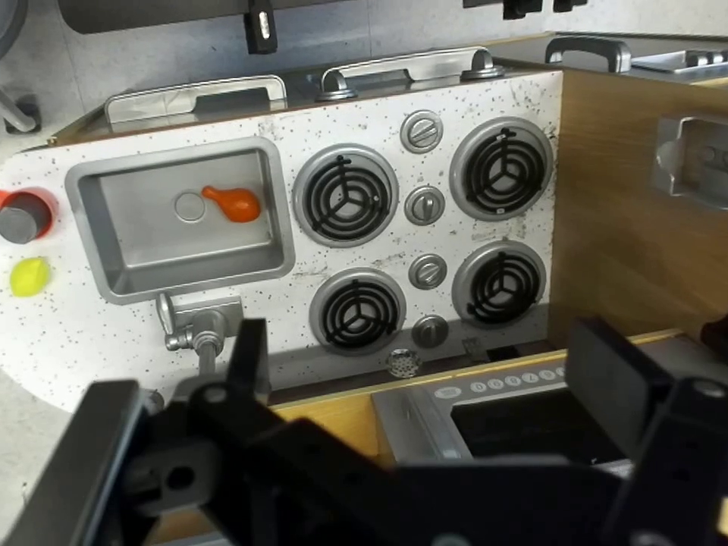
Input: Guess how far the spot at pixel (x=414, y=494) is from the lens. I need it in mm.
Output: 85 mm
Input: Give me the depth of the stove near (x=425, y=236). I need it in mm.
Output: 713 mm
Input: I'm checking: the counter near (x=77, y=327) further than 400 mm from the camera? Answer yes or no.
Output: yes
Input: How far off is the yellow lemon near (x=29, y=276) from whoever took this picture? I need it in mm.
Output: 666 mm
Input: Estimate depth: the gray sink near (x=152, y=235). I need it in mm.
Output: 738 mm
